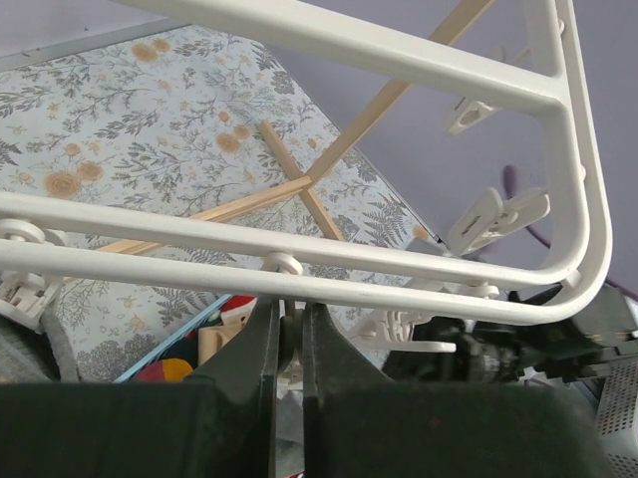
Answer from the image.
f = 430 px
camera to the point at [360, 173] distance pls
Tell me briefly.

The point at [360, 173] appears at a camera distance of 842 millimetres.

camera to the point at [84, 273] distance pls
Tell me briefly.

The point at [84, 273] appears at a camera distance of 103 millimetres.

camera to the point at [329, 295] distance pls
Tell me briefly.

The point at [329, 295] appears at a camera distance of 127 millimetres.

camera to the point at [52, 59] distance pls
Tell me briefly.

The point at [52, 59] appears at a camera distance of 600 millimetres.

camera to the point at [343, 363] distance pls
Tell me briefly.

The point at [343, 363] appears at a camera distance of 84 millimetres.

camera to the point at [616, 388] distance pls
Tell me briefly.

The point at [616, 388] appears at a camera distance of 866 millimetres.

